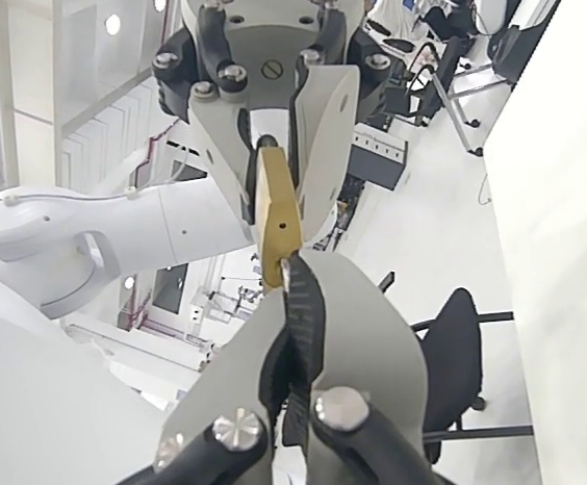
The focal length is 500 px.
Which of the two, the spot at pixel column 573, row 368 or the spot at pixel column 87, row 109, is further from the camera?
The spot at pixel column 87, row 109.
Which of the two, the spot at pixel column 461, row 215 or the spot at pixel column 121, row 312, is further from the camera?
The spot at pixel column 121, row 312.
Which of the two, the spot at pixel column 284, row 171 or the spot at pixel column 303, row 349, is further from the camera?
The spot at pixel column 284, row 171.
depth from camera for the spot at pixel column 360, row 215
Approximately 5.56 m.
What's the distance between the spot at pixel column 284, row 171 and the spot at pixel column 303, row 349?
Approximately 0.06 m.
